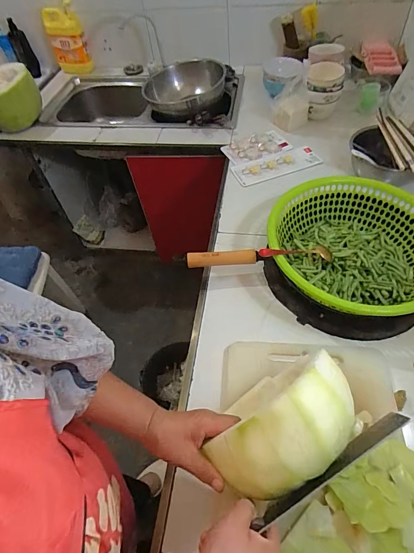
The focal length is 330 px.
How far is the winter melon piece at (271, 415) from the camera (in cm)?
35.5
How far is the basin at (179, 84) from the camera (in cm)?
121.8
